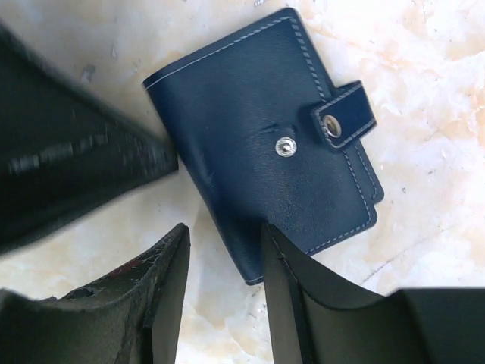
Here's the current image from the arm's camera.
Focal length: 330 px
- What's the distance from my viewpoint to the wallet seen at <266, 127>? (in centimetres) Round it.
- 14 cm.
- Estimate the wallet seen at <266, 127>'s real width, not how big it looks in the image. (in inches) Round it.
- 3 in.
